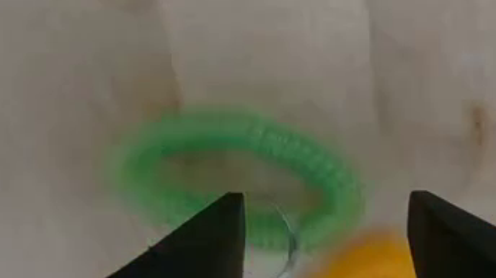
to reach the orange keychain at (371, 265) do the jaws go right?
yes
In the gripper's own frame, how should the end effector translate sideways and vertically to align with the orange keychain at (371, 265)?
right 14 mm, down 21 mm
